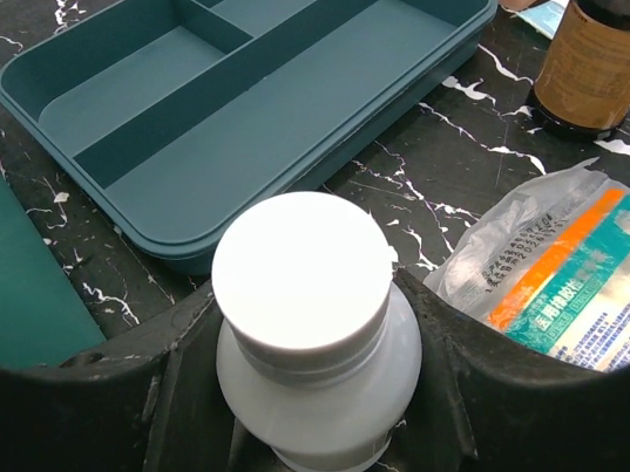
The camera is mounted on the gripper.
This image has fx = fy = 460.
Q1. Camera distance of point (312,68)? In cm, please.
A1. about 24.5cm

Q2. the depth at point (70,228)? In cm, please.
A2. about 20.1cm

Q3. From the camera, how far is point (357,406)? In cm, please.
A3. about 9.4cm

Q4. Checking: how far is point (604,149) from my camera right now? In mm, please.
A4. about 207mm

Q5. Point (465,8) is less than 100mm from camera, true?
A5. no

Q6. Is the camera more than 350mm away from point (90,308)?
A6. no

